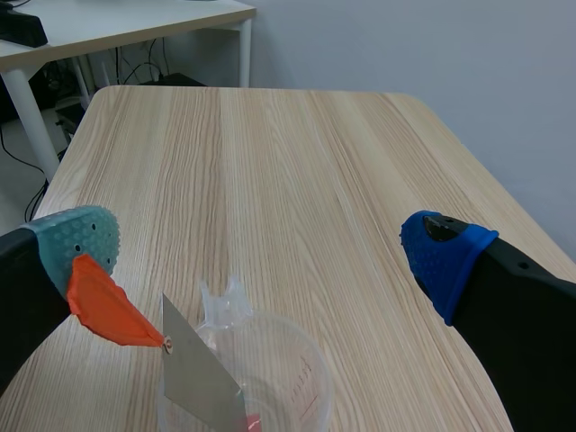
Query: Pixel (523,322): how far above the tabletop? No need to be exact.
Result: 0.23 m
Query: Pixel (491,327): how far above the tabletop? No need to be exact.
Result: 0.22 m
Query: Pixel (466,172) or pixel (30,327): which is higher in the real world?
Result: pixel (30,327)
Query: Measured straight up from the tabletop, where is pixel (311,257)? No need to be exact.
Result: 0.00 m
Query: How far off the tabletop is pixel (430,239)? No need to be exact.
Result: 0.22 m
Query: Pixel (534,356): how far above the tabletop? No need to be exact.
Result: 0.22 m
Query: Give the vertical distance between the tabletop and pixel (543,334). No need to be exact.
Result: 0.23 m
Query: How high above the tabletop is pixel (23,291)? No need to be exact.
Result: 0.21 m
